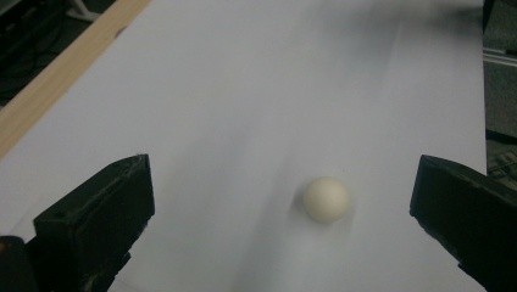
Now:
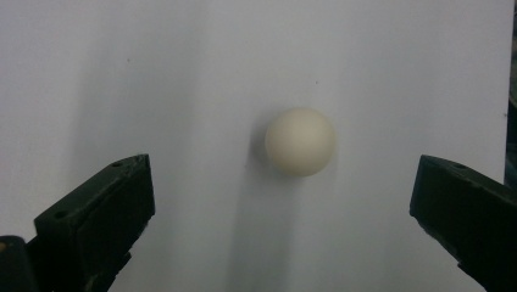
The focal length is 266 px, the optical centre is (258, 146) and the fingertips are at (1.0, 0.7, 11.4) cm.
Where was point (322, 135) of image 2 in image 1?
[341, 195]
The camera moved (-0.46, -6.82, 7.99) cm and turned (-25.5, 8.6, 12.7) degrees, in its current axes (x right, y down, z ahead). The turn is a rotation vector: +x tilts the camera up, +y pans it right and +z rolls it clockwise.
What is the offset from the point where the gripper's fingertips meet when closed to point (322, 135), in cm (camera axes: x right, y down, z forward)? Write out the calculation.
In image 1: (341, 195)
Lens distortion: small
With the camera's turn undone = (341, 195) rotated by (25.5, -8.6, -12.7) degrees = (296, 60)
Shift in y = 60 - 135 = -75 px
Pixels from centre = 60 - 146 = -86 px
Depth = (focal length × move down - pixels from centre × move ahead) / shift = (266 × (-6.82) - (-86) × 7.99) / (-75) = (-1814.12 - (-687.14)) / (-75) = -1126.98 / (-75) = 15.0 cm
Right of the camera = (x - centre x) × depth / focal length = (322 - 258) × 15.0 / 266 = 3.6 cm
Down from the camera = (y - centre y) × depth / focal length = (135 - 146) × 15.0 / 266 = -0.6 cm
From the fingertips = (right, down, depth) - fingertips = (3.6, -0.6, 15.0) - (1.0, 0.7, 11.4) = (2.6, -1.3, 3.6) cm
Between the fingers? no
